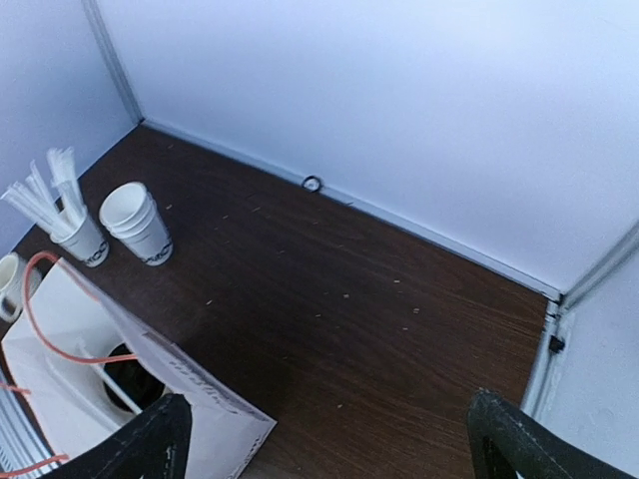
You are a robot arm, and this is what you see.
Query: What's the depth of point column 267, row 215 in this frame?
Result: 63.1 centimetres
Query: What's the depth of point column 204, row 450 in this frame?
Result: 24.1 centimetres
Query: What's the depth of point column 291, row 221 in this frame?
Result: 62.0 centimetres
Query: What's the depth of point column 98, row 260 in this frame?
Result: 57.5 centimetres
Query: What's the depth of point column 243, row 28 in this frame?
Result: 48.1 centimetres
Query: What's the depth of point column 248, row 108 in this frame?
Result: 63.1 centimetres
